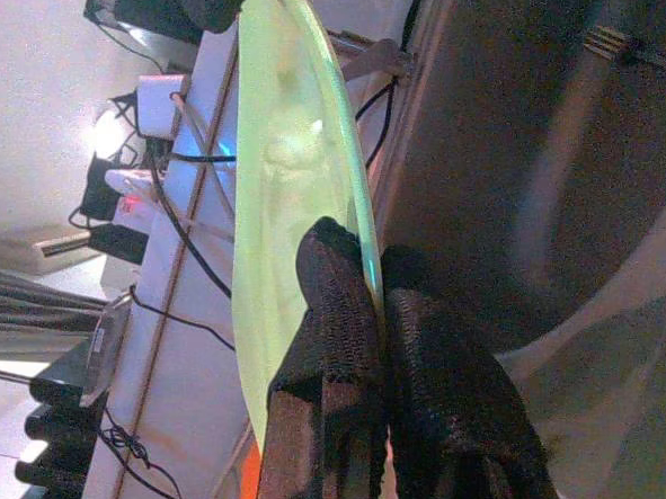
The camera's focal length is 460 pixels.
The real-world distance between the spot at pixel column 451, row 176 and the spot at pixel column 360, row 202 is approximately 40.2 cm.
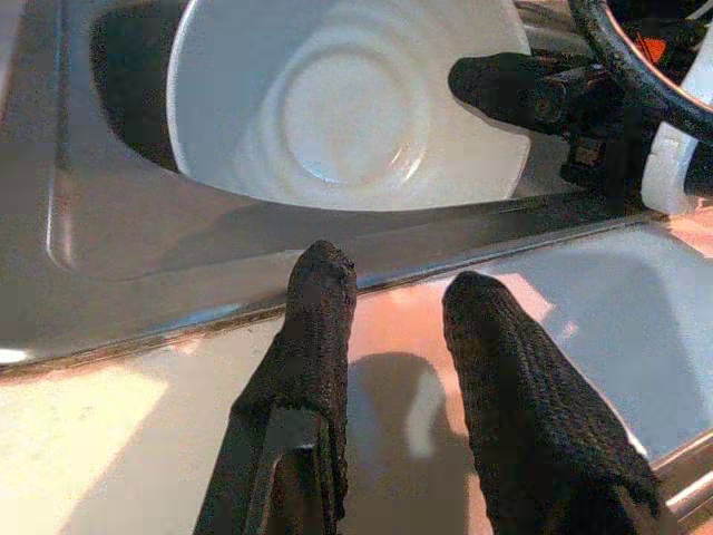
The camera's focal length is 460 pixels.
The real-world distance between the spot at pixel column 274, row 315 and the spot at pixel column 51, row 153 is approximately 9.3 cm.
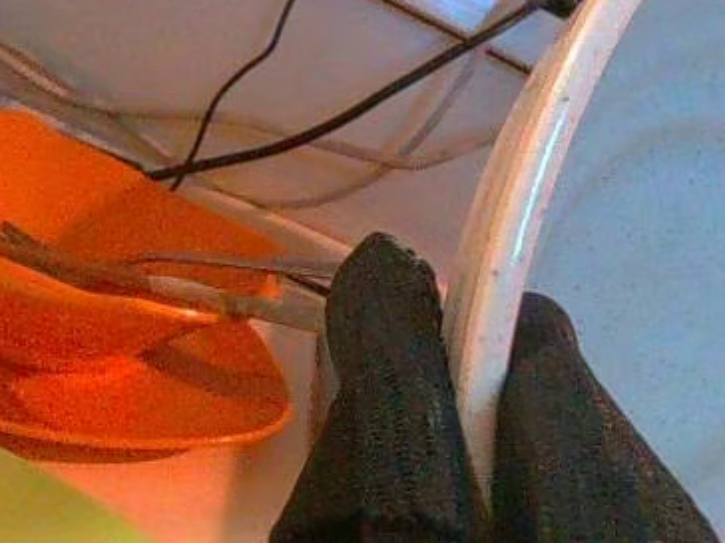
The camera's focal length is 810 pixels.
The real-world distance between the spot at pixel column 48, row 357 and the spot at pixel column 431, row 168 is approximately 30.8 cm.
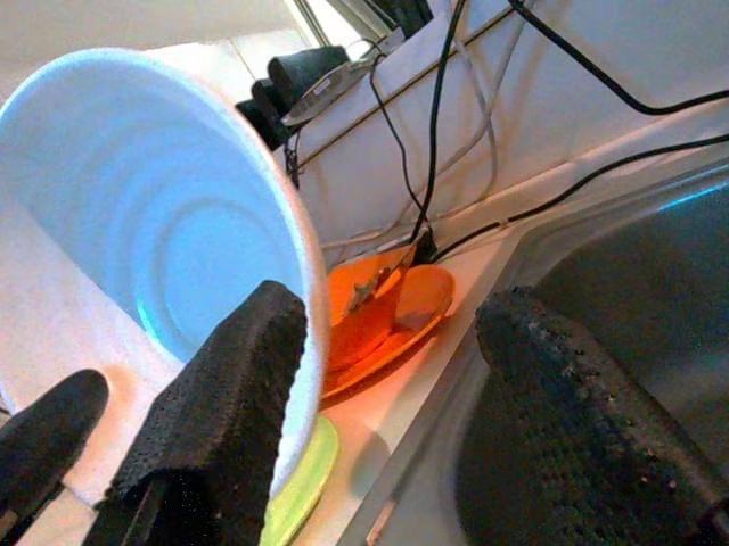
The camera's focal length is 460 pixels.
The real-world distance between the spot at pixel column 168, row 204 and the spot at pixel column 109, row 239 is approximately 3.6 cm.
